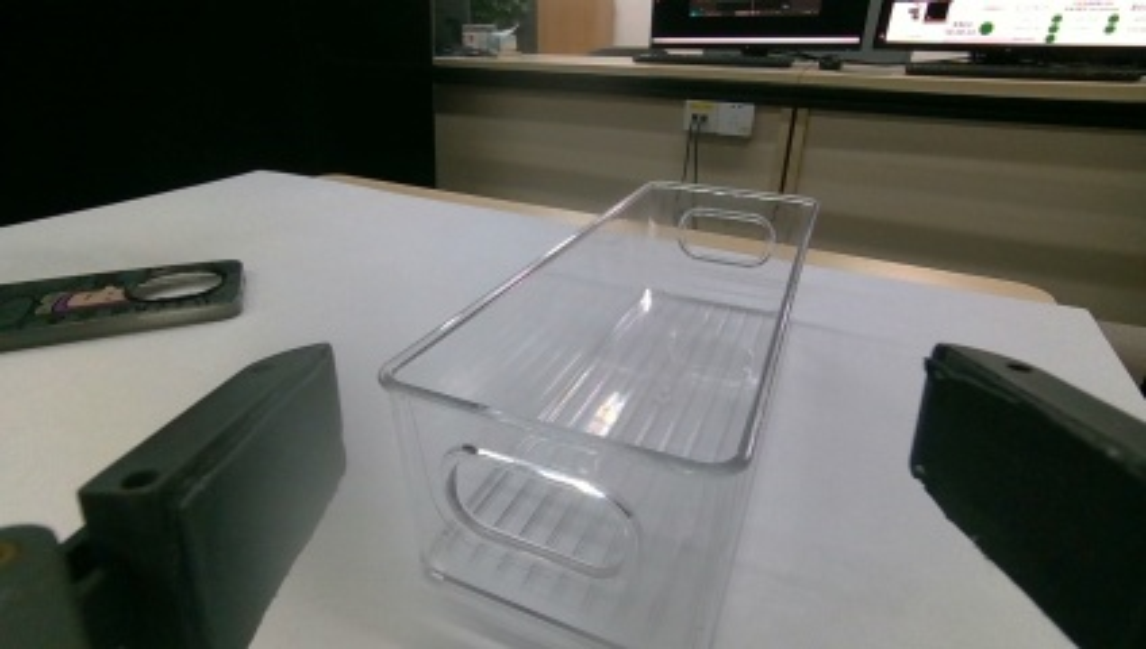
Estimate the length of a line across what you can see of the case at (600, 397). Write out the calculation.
True span ≈ 9.7 cm
Endpoints: (406, 351), (758, 436)
Span in pixels = √((758 − 406)² + (436 − 351)²) = 362 px
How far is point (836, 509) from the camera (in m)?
0.216
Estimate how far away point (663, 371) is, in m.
0.302
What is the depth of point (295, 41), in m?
1.383
